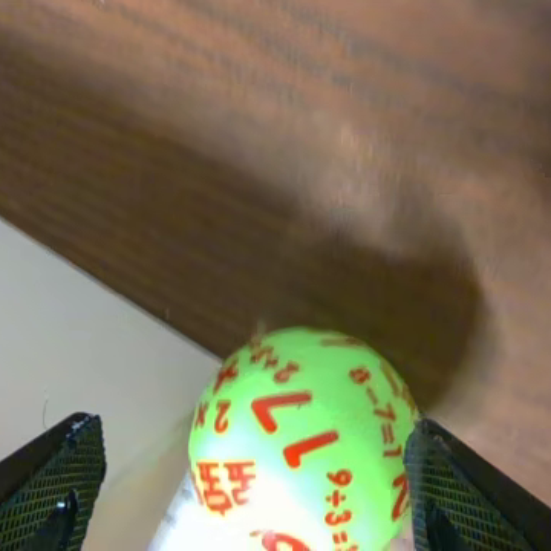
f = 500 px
L/R offset to the green ball at pixel (305, 412) from the tips (millimeters)? Answer in JSON. Use signs: + is right.

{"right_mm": 13}

How far is the green ball at pixel (305, 412) in front of your fingers, counting only the direction they point (millimeters)? Answer in JSON.

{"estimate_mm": 22}

